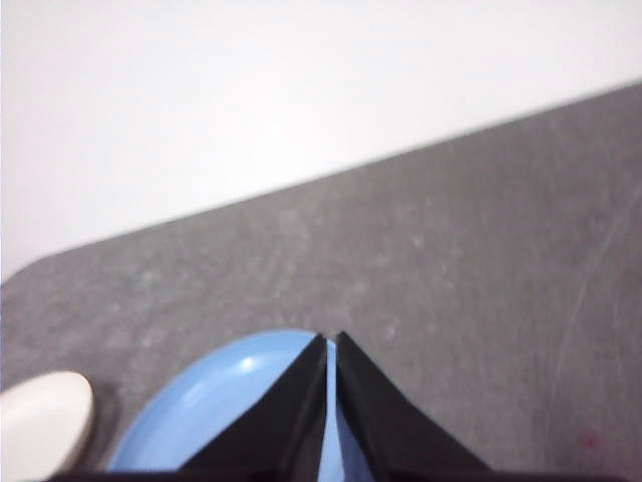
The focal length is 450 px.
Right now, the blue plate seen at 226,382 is 30.0 cm from the gripper tips.
